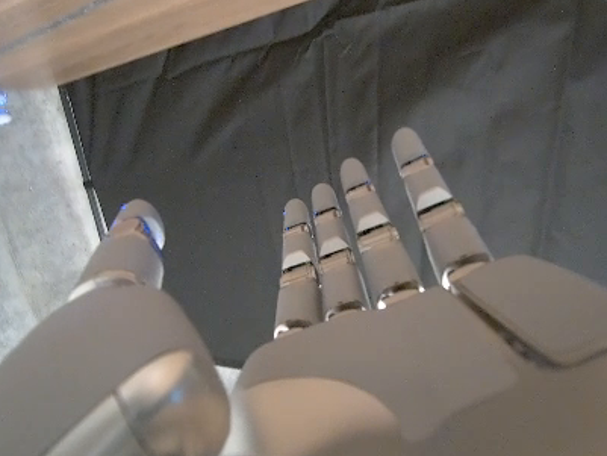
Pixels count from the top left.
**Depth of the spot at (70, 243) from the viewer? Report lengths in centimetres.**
About 101.4cm.

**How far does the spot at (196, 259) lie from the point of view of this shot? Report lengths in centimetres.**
It's about 94.2cm away.

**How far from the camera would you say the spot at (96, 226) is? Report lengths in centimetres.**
It's roughly 107.7cm from the lens.

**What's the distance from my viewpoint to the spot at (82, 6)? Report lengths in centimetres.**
I'd say 51.5cm.

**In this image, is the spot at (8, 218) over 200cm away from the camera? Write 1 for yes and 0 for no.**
0

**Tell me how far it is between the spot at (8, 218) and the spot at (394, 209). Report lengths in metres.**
Just about 0.975m.

